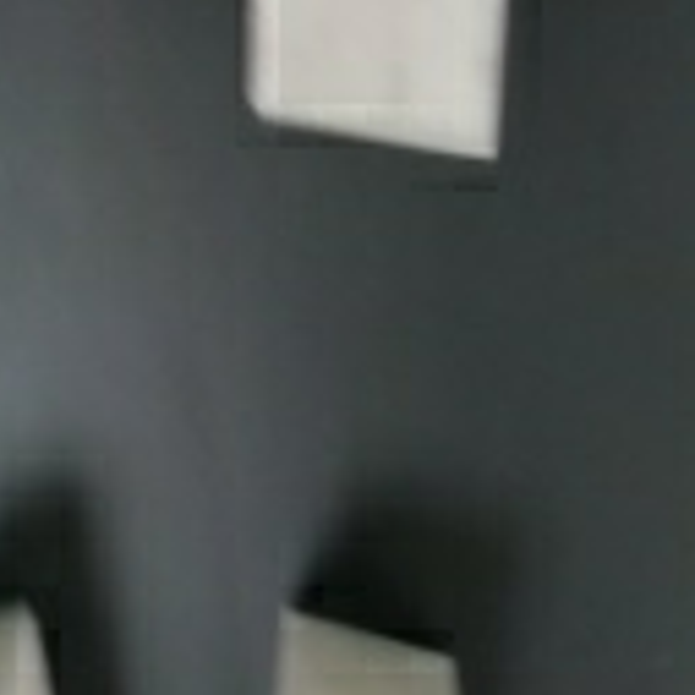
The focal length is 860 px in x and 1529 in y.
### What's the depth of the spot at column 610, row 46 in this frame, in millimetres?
Around 133 mm.

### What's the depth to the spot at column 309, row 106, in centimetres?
Approximately 10.5 cm.

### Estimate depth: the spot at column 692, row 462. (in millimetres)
Somewhere near 146 mm.

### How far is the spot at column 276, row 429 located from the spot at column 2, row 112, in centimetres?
Looks like 5.0 cm.

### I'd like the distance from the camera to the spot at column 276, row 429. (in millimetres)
147 mm, roughly.

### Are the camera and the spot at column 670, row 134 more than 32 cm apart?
no

